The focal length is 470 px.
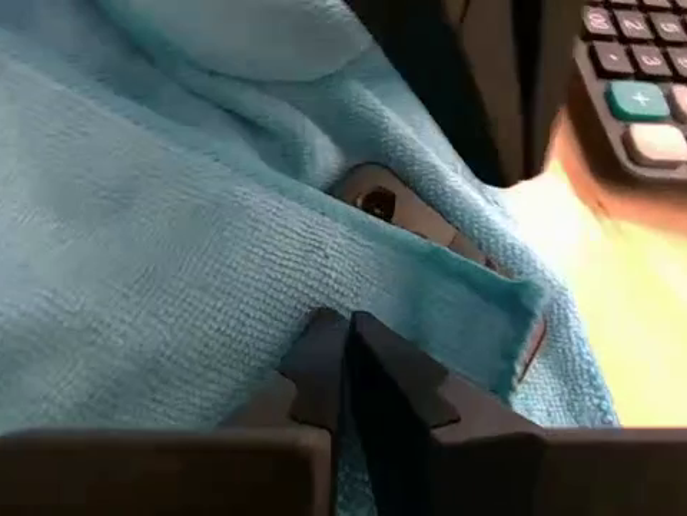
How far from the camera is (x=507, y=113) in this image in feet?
0.27

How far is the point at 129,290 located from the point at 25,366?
0.089 feet

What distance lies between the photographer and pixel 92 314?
0.342ft

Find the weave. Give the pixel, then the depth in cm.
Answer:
(73,244), 11.1 cm

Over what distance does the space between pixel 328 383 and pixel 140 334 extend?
0.06 metres

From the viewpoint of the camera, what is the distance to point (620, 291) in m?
0.16

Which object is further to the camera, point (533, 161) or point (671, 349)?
point (671, 349)

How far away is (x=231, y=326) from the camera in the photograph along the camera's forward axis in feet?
0.36

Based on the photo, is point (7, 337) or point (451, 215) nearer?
point (7, 337)

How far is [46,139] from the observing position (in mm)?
120

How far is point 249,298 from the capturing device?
111 mm

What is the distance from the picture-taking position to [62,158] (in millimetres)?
119

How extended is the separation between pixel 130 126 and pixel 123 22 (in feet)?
0.13

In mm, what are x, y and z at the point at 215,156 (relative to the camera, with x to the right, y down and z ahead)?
(-35, -28, 125)

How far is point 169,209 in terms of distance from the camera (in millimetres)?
117

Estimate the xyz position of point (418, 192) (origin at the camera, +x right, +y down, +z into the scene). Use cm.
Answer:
(2.1, -1.9, 13.6)

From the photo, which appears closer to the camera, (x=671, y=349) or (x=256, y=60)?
(x=256, y=60)

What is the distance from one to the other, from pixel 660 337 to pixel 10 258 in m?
0.19
